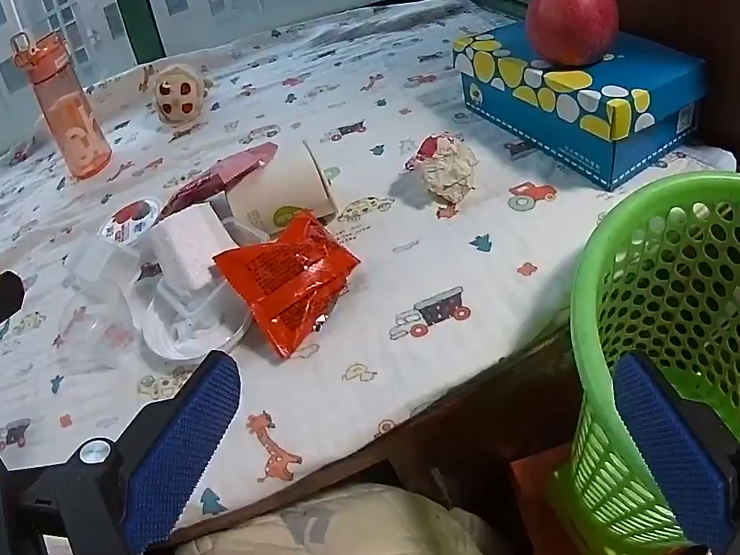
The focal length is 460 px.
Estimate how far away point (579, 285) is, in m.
0.244
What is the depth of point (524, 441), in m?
0.489
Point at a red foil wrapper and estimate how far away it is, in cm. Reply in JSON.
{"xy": [289, 282], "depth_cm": 30.5}
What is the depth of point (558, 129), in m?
0.402
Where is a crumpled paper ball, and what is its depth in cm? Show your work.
Pixel: (446, 165)
Endpoints: (422, 146), (471, 189)
Apparent span = √((471 − 422)² + (189 − 146)²) = 65 px
Real span ≈ 5.5 cm
Distance = focal length × real span ÷ apparent span = 460 × 5.5 ÷ 65 = 38.9 cm
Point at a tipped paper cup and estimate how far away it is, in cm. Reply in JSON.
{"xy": [289, 184], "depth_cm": 36.8}
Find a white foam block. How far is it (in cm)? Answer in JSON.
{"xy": [188, 248], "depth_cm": 30.6}
